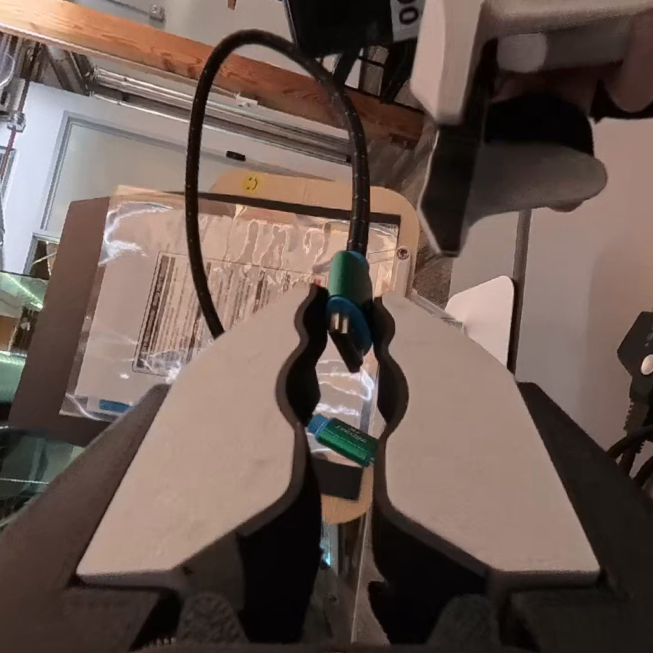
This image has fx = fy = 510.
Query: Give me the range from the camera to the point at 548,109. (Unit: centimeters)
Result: ~18.6 centimeters
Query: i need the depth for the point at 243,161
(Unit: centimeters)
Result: ~430.0 centimeters
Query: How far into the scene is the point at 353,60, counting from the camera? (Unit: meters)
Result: ~2.419 meters
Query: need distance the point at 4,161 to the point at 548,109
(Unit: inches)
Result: ~177.9 inches
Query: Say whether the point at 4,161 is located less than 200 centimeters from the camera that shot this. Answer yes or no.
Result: no
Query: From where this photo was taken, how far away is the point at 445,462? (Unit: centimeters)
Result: ~7.8 centimeters
